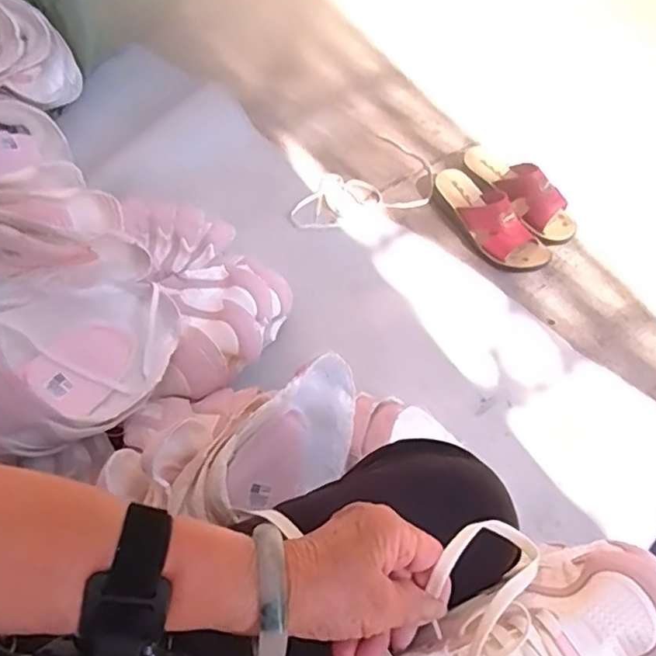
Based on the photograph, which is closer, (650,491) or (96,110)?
(650,491)

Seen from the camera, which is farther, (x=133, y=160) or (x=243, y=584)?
(x=133, y=160)

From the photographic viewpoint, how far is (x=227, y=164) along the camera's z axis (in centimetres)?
104.7

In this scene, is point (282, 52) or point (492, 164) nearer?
point (492, 164)

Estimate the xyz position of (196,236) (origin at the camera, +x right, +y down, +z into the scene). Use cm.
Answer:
(-17.8, -12.3, 82.7)

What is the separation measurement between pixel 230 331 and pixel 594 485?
1.727ft

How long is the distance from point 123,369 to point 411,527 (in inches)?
18.06

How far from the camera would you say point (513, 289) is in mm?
941

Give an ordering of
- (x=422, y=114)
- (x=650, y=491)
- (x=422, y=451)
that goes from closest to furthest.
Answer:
(x=422, y=451)
(x=650, y=491)
(x=422, y=114)

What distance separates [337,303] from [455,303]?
18.0cm

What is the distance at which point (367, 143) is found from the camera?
1.10 metres

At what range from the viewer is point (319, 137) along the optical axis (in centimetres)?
109.6

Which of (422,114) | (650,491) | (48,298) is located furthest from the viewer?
(422,114)

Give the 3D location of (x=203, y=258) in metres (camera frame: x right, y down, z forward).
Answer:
(-0.169, -0.094, 0.834)

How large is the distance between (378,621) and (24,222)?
0.57 metres

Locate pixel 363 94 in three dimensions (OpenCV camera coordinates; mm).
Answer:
(67, -438, 1160)

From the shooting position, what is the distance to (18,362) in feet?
2.12

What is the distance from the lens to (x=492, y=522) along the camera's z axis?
37.2 centimetres

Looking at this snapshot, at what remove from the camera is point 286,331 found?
36.31 inches

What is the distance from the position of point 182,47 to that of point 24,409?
31.67 inches

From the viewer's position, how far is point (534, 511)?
81.2 centimetres

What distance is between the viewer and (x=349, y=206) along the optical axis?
3.341ft

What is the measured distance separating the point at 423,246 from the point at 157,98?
0.54 m
